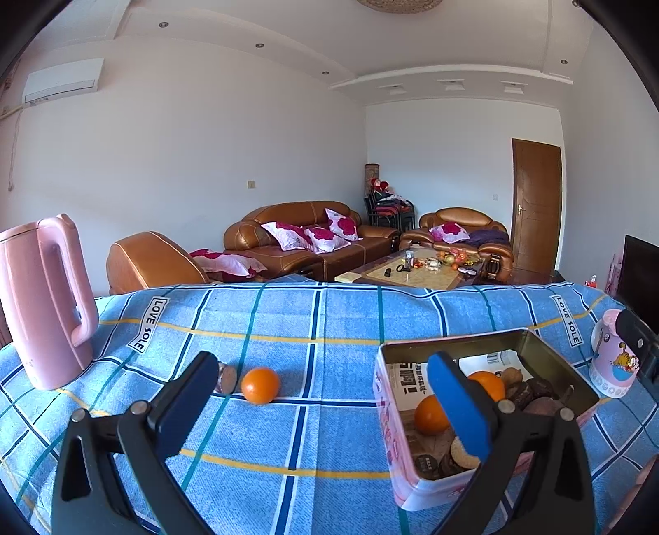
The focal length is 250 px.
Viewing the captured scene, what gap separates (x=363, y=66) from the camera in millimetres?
2591

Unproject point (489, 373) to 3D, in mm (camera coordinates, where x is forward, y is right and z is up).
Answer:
(183, 154, -85)

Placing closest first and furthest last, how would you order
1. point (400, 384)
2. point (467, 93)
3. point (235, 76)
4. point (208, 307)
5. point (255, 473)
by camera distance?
point (255, 473) → point (400, 384) → point (208, 307) → point (235, 76) → point (467, 93)

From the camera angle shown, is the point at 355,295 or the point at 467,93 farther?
the point at 467,93

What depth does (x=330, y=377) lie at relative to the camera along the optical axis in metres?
0.253

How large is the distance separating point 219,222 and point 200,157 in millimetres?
709

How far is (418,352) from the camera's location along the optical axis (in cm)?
24.1

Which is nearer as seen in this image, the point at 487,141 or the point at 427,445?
the point at 427,445

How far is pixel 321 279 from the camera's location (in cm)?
216.5

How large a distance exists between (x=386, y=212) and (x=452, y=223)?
1033 millimetres

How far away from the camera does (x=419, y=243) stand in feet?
10.373

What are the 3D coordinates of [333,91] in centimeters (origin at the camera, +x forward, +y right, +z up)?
(320.4, 17.5, 305.0)

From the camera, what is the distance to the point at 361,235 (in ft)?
10.871

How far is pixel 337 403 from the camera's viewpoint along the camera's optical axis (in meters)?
0.220

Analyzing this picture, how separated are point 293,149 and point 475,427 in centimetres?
336.9

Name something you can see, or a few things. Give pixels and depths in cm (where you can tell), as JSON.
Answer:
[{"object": "loose orange", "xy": [260, 385], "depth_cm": 21.4}, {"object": "brown round fruit", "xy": [227, 379], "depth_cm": 22.7}, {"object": "pink tin", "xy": [389, 436], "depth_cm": 15.5}, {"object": "blue checked tablecloth", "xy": [330, 329], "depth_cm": 29.2}, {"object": "pink kettle", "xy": [45, 301]}]

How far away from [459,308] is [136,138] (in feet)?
8.151

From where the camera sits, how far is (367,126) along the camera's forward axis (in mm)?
4055
